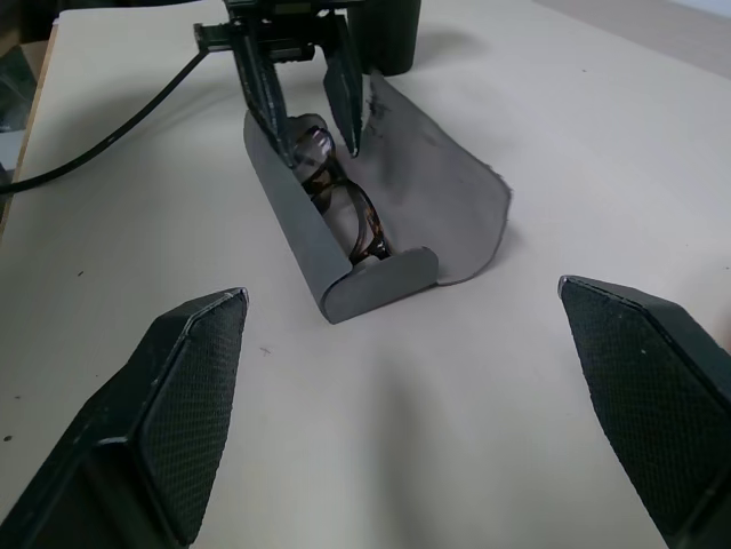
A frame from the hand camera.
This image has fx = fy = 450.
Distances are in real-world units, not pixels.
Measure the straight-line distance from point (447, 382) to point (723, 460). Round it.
Roughly 13 centimetres
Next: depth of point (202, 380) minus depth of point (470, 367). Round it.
Roughly -11 centimetres
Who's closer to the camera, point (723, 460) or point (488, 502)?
Point (723, 460)
